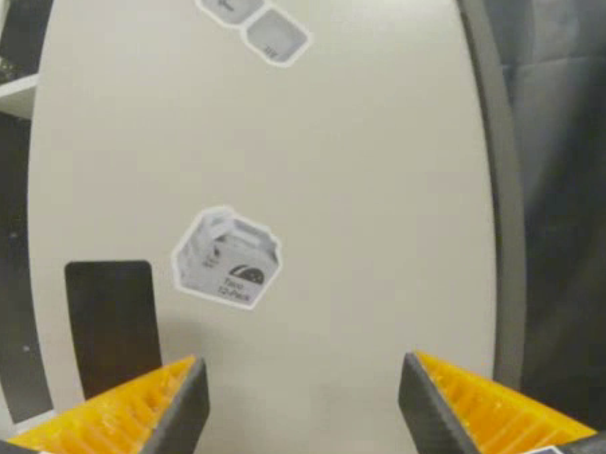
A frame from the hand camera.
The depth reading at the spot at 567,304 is 73.9 cm.
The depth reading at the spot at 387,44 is 23.7 cm.
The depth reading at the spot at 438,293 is 24.1 cm.
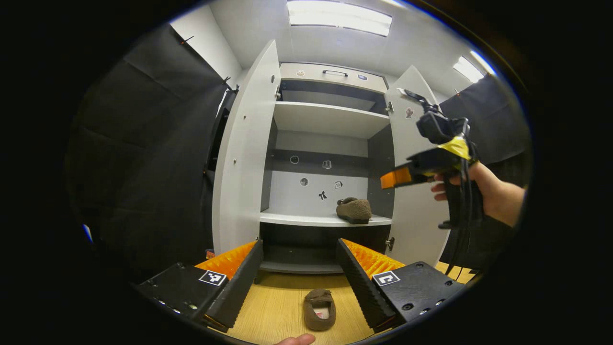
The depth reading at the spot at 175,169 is 60.4 cm.
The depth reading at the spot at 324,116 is 56.9 cm.
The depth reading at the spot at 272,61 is 33.5 cm.
